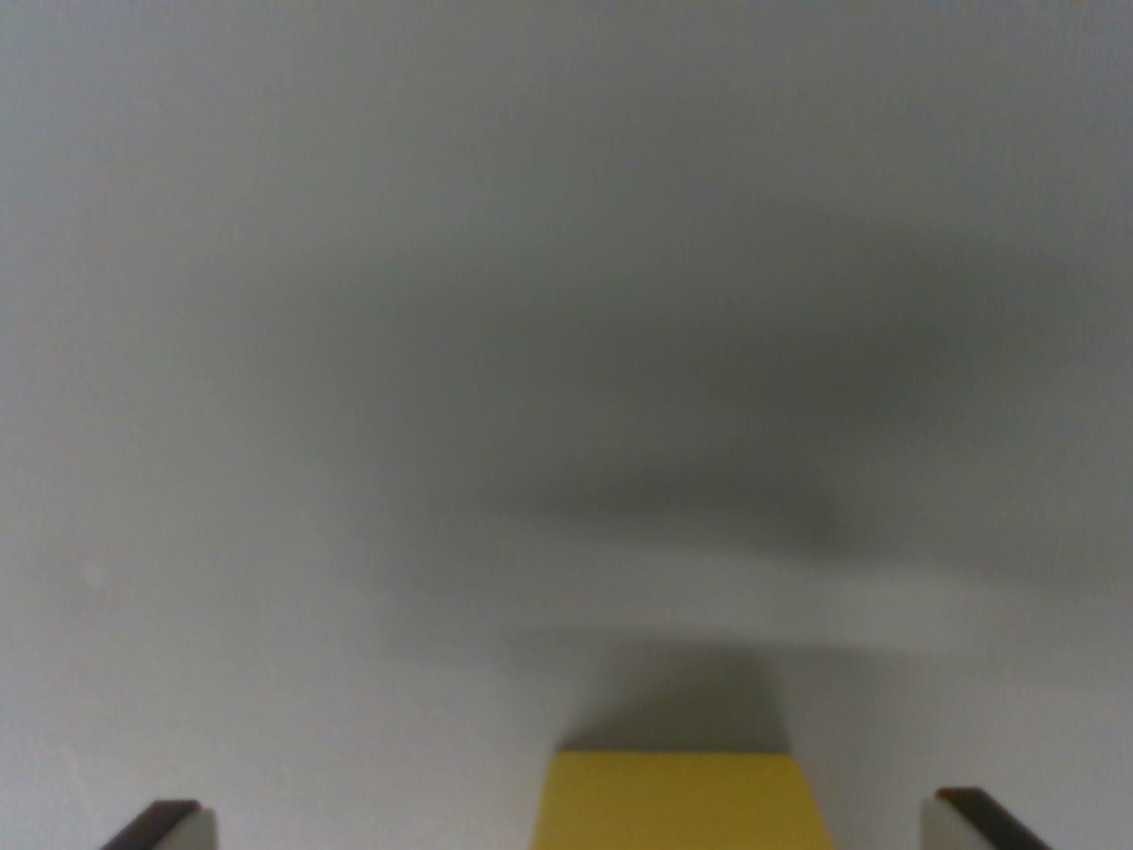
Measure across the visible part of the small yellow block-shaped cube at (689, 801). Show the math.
True size ≈ 4.3 cm
Edge pixels: (542, 801), (813, 801)
Size in the image = 813 - 542 = 271 px
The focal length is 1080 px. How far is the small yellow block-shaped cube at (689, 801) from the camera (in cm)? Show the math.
Distance = focal length × true size / size in the image = 1080 × 4.3 / 271 = 17.1 cm
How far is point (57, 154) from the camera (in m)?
0.19
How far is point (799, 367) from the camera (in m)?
0.19
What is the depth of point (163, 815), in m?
0.13
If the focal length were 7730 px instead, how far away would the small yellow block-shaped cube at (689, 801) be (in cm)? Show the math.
Distance = focal length × true size / size in the image = 7730 × 4.3 / 271 = 122.7 cm
